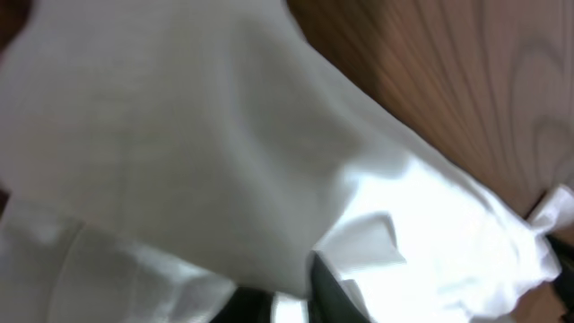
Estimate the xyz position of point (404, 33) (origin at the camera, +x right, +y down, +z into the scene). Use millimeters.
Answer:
(47, -52, 118)

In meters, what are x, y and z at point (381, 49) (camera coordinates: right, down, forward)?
(0.036, -0.044, 0.114)

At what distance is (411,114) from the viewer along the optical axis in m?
0.141

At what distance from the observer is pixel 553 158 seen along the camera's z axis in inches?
12.85

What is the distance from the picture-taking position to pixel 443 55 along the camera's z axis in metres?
0.138

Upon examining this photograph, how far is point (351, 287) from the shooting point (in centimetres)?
17.1

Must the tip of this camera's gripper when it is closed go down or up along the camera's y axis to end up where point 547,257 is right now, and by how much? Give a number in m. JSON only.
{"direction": "down", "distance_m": 0.088}

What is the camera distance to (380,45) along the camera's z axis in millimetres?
113

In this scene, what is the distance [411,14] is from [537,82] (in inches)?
6.71

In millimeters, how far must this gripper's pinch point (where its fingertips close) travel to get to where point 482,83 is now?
159

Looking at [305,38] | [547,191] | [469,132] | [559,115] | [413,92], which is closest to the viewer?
[305,38]

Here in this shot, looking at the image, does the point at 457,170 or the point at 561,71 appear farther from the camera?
the point at 561,71

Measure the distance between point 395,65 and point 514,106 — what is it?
0.147m

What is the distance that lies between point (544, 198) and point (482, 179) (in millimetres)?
234

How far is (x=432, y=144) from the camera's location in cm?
16.3

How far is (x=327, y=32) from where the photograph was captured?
3.85 inches

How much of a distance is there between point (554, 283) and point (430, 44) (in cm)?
40.9

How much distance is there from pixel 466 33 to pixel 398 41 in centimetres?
5.2

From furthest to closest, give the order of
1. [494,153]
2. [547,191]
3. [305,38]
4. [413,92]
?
[547,191]
[494,153]
[413,92]
[305,38]

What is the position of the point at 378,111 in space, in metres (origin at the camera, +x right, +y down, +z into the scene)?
(0.039, -0.022, 0.128)

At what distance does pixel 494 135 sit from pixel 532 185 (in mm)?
166

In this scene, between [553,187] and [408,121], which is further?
[553,187]

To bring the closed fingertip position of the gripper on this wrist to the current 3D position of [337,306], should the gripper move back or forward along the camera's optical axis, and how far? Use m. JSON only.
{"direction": "back", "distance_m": 0.036}

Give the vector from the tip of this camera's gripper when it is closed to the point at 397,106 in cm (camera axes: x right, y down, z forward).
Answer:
(5.1, -5.9, 3.8)

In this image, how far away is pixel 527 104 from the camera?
22.2cm

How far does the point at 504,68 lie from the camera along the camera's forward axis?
0.179 metres

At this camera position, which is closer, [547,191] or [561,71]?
[561,71]
